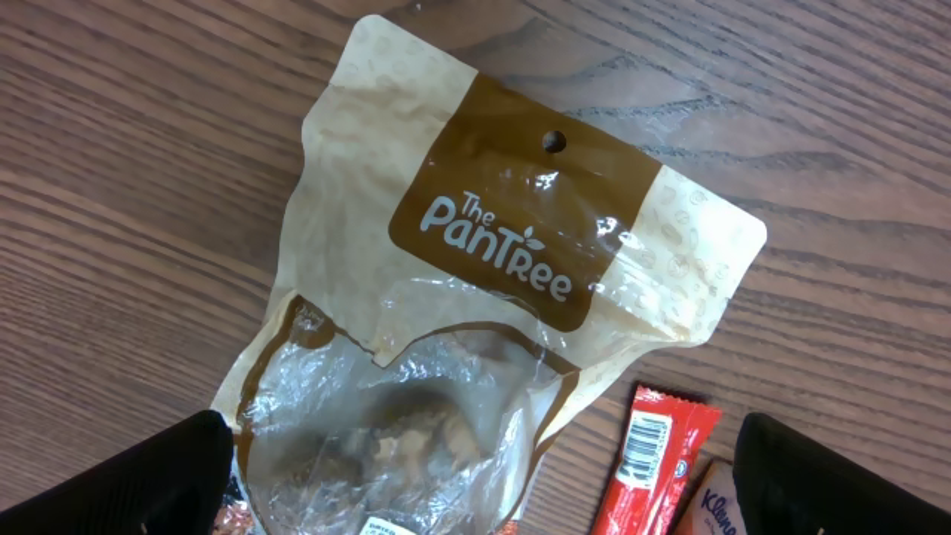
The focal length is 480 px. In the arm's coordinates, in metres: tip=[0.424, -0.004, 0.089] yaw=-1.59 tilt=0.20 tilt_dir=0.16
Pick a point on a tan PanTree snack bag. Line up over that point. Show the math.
Tan PanTree snack bag: at (505, 254)
Where the gripper would land: (481, 319)
Error right in the picture: about 0.008 m
Error up in the picture: about 0.022 m
Picture right, in the arm's axes = (cos(yaw), sin(yaw)) = (cos(-1.59), sin(-1.59)) = (-0.019, -1.000)
Picture up, in the arm's axes = (-sin(yaw), cos(yaw)) = (1.000, -0.019)
Move = error right * picture right + error up * picture up = 0.008 * (-0.019, -1.000) + 0.022 * (1.000, -0.019) = (0.022, -0.008) m
New position = tip + move = (0.424, -0.004) + (0.022, -0.008) = (0.446, -0.012) m
Distance to move = sqrt(0.022^2 + (-0.008)^2) = 0.023 m
Lined up already (within 0.02 m)? 0.023 >= 0.02, so no
